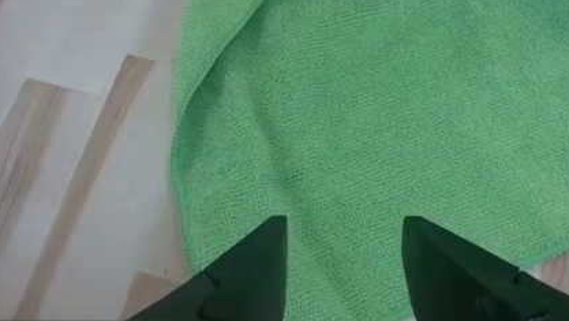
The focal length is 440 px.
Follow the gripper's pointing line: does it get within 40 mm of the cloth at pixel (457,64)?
No.
